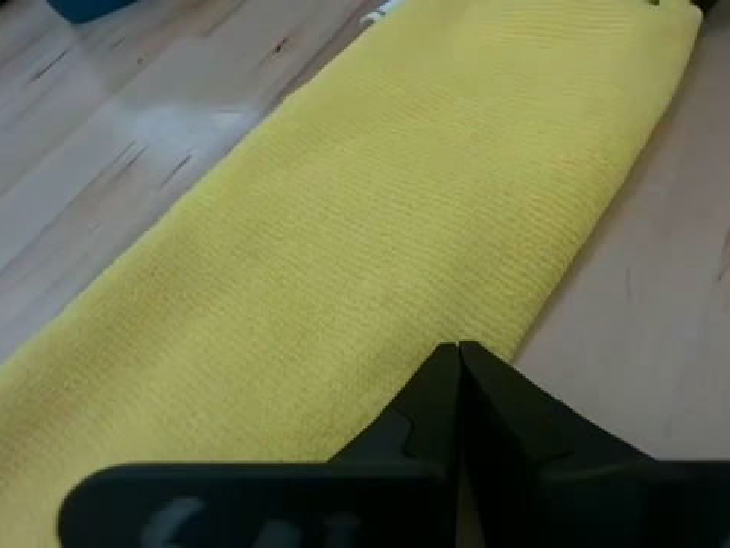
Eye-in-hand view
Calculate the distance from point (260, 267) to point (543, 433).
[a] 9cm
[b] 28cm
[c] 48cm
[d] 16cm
a
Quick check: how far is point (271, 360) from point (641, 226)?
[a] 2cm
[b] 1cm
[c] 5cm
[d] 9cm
d
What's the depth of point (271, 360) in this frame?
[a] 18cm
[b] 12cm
b
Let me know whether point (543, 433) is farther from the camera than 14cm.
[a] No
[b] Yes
a
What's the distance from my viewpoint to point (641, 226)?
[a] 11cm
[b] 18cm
a
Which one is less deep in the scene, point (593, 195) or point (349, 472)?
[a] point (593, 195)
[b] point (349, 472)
b
